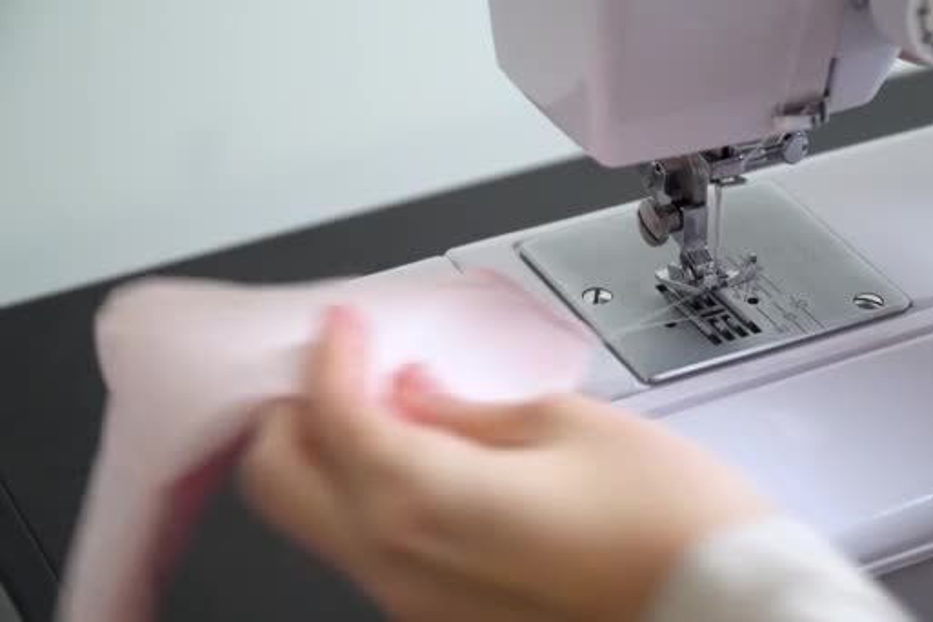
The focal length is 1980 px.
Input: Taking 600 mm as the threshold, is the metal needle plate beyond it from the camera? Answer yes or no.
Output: No
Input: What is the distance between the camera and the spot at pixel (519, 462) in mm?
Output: 316
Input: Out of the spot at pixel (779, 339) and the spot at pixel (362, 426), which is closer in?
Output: spot at pixel (362, 426)
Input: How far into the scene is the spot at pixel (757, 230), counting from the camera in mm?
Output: 499
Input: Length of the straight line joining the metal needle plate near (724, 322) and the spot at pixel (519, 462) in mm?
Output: 157
